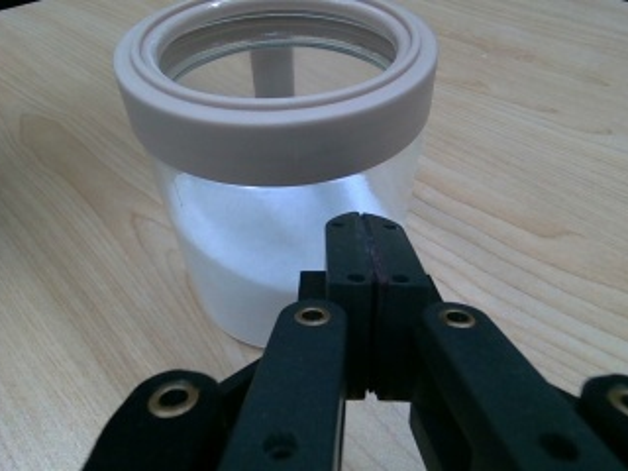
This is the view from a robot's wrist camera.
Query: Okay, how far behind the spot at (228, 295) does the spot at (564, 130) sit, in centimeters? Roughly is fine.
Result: Something like 12 cm.
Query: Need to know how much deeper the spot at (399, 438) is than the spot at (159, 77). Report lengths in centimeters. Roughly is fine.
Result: My estimate is 3 cm.
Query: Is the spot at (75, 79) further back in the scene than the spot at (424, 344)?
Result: yep
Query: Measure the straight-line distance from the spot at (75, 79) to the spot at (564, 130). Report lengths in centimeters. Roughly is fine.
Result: Best guess: 31 cm.
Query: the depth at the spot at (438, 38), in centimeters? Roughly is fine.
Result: It's roughly 33 cm from the lens.
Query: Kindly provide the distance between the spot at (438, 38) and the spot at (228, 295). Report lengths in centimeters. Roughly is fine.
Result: Looks like 30 cm.
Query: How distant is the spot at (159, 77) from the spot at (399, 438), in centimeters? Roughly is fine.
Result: Around 12 cm, point to point.
